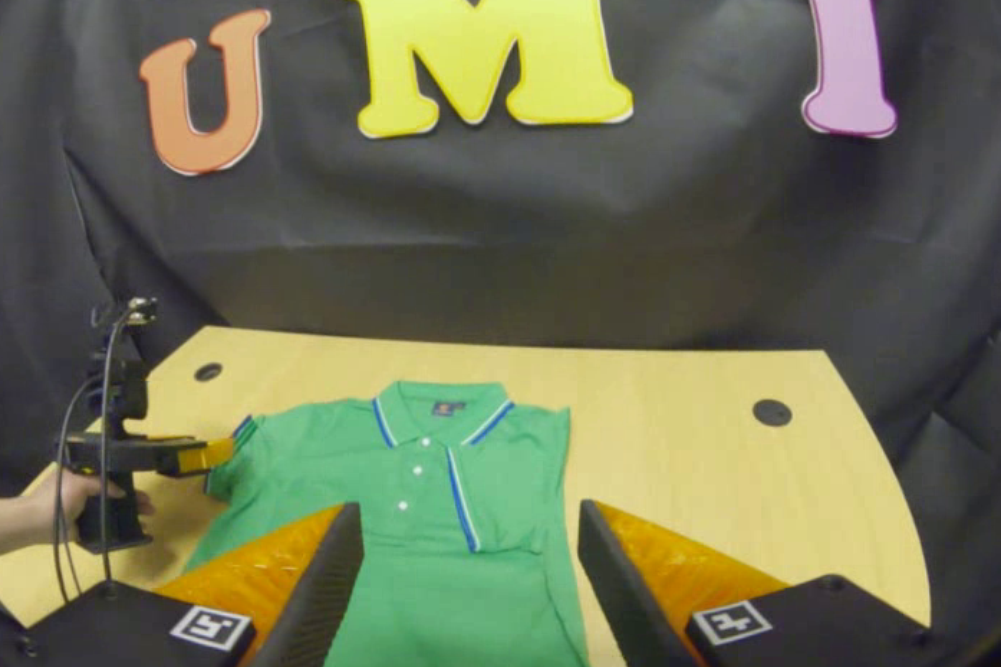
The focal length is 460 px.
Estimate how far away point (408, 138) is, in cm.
55.2
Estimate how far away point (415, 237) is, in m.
0.618
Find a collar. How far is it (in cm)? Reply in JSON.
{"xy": [408, 403], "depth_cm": 58.2}
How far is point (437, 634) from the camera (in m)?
0.287
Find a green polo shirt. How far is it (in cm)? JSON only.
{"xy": [478, 621], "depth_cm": 29.6}
